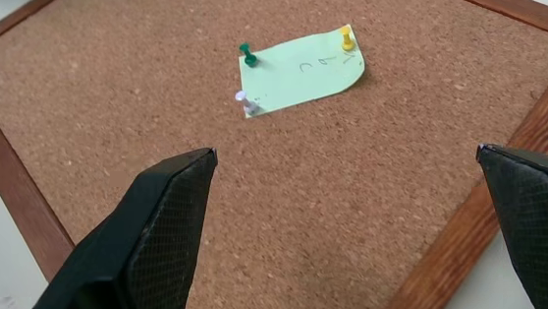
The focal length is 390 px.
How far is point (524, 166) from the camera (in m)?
0.08
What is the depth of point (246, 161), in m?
0.21
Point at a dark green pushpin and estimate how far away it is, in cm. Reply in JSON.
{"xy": [249, 59], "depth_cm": 24.2}
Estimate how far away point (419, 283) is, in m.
0.16
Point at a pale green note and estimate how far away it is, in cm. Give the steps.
Position in the image: (306, 69)
Edge pixels: (241, 86), (361, 53)
Size in pixels = √((361 - 241)² + (86 - 53)²) = 124 px
Real size ≈ 7.5 cm
Distance = focal length × real size / size in pixels = 390 × 7.5 / 124 = 23.6 cm
